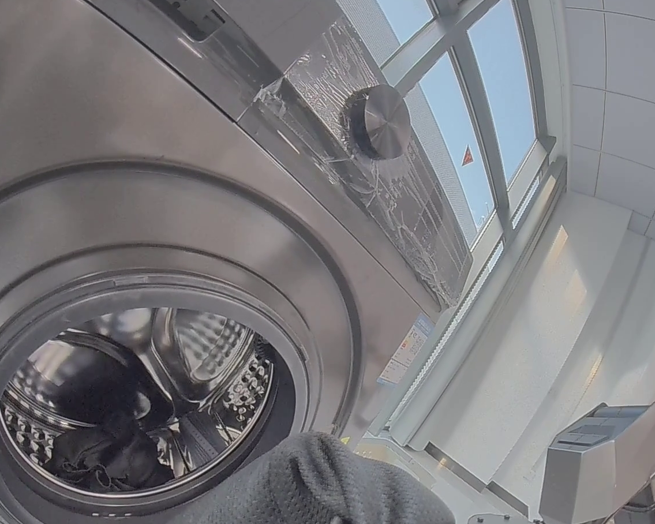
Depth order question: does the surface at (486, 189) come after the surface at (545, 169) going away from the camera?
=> nope
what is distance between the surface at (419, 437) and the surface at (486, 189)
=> roughly 6.4 ft
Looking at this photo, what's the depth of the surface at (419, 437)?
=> Estimated at 6.5 ft.
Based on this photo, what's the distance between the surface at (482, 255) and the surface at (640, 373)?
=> approx 5.6 ft
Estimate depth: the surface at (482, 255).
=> Roughly 6.9 ft.
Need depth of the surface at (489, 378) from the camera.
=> Somewhere near 6.6 ft.
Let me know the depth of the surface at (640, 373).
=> I'd estimate 4.9 ft.
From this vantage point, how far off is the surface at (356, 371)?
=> Roughly 1.1 ft from the viewpoint.
